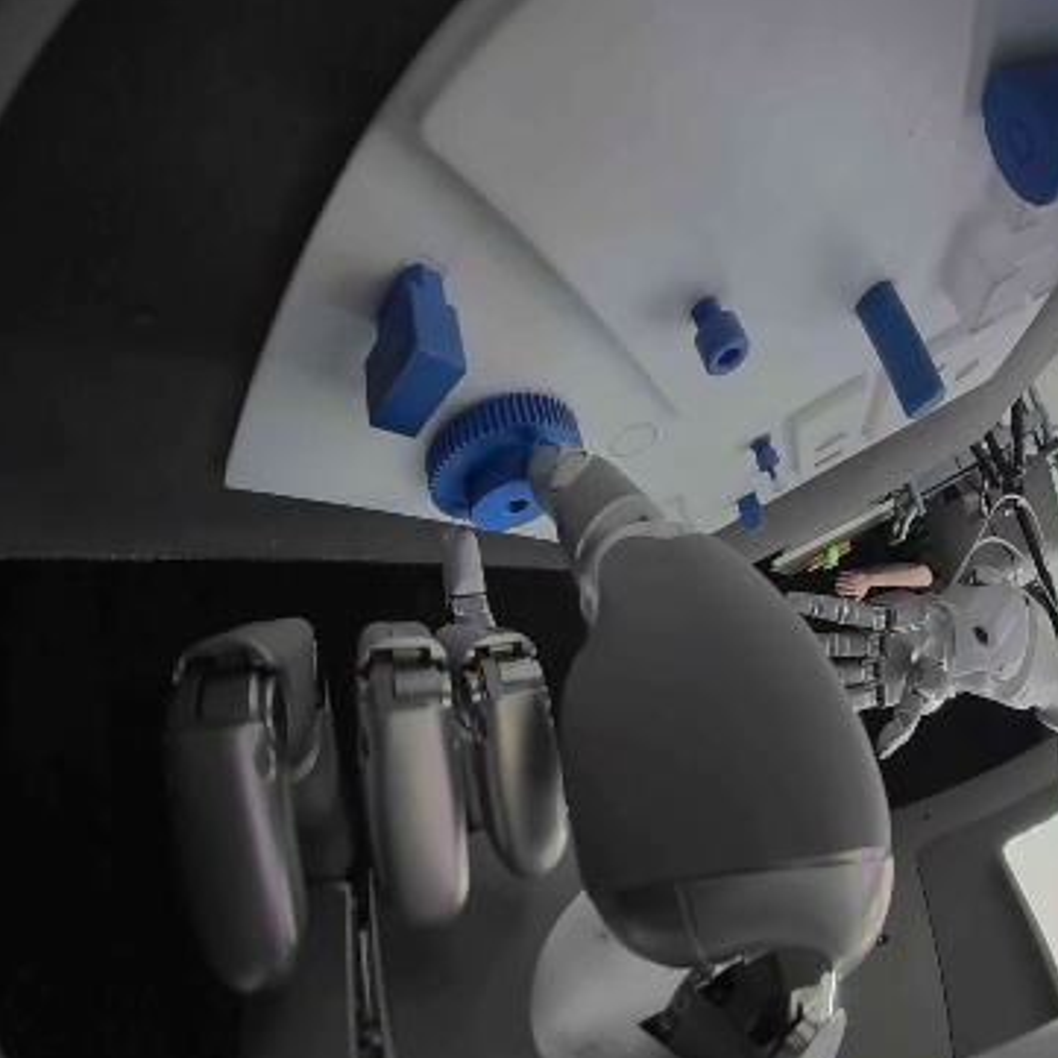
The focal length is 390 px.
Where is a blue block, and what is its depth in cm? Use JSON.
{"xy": [417, 359], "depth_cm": 6.7}
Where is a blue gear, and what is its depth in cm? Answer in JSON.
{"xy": [479, 461], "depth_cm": 12.9}
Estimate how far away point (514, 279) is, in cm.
8.6
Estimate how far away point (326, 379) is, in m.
0.089
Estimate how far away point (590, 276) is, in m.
0.076
